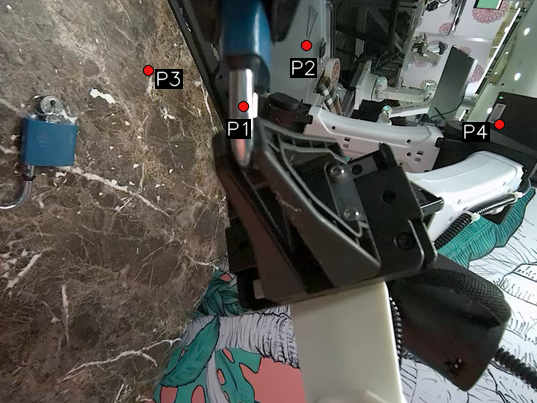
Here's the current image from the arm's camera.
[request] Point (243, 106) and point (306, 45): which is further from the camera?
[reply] point (306, 45)
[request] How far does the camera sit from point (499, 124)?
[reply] ~78.2 centimeters
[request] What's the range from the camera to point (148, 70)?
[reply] ~34.5 centimeters
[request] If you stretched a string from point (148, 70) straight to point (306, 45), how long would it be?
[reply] ~53.0 centimeters
